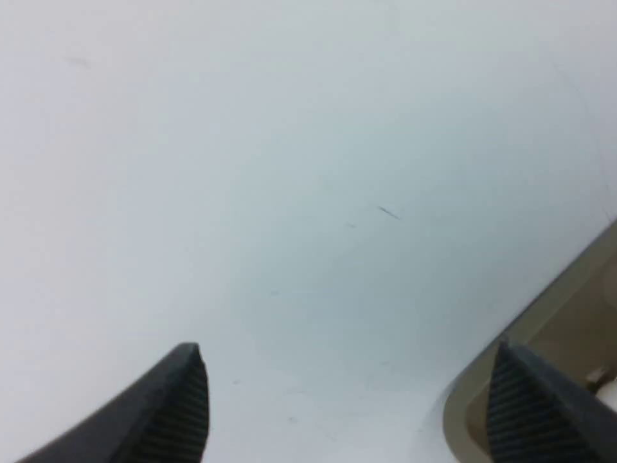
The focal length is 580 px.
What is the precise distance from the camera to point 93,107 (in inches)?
7.20

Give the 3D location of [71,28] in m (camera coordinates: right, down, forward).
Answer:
(-0.068, -0.058, 0.171)

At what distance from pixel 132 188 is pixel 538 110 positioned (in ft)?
0.660

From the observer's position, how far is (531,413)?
0.094 meters

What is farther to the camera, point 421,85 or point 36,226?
point 421,85

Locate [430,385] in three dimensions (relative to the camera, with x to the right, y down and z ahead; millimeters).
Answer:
(74, 94, 351)

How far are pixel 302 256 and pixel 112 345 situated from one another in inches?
3.25

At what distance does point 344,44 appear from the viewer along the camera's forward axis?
21.5cm

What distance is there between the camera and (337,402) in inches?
12.14

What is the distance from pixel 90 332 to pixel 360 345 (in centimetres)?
13.6

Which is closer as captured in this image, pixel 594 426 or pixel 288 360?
pixel 594 426

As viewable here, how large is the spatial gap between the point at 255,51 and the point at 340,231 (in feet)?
0.291

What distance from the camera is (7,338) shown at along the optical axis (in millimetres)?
201

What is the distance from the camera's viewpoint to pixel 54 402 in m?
0.219

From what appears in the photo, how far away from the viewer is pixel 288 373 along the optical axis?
0.909ft

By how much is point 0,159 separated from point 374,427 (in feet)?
0.814

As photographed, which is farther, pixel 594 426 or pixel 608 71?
pixel 608 71

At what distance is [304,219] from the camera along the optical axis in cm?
24.2

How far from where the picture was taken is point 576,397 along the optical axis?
0.090 metres

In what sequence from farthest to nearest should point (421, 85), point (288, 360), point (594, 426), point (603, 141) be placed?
point (603, 141) → point (288, 360) → point (421, 85) → point (594, 426)

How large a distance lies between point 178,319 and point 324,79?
10.9 cm

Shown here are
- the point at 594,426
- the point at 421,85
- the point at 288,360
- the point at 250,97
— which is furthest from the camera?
the point at 288,360

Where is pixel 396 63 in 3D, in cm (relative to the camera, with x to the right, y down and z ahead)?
(3.5, -6.7, 23.0)
